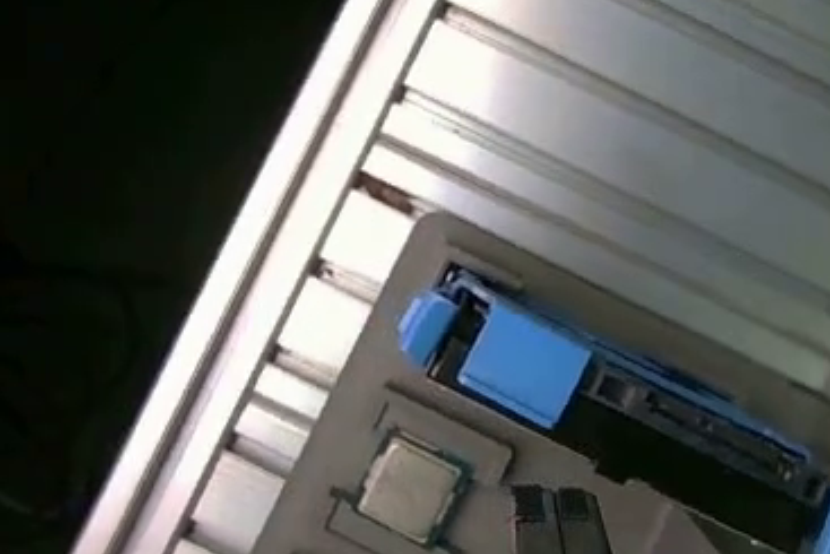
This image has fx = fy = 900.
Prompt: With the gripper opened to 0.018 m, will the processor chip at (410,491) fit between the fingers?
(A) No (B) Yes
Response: (A)

